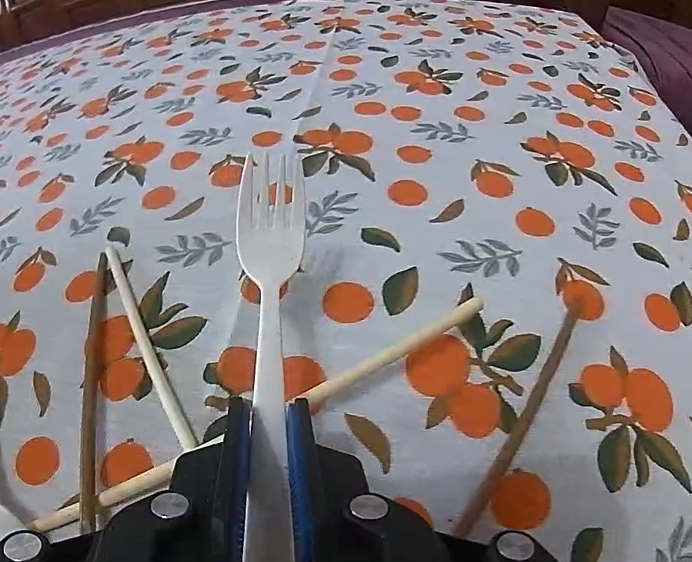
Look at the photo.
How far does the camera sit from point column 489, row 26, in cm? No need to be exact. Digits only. 43
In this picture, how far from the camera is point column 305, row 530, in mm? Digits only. 76
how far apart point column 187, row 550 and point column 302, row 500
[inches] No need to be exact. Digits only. 1
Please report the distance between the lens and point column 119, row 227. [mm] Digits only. 241
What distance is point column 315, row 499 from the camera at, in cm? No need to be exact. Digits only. 8
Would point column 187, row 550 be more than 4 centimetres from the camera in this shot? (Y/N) Y
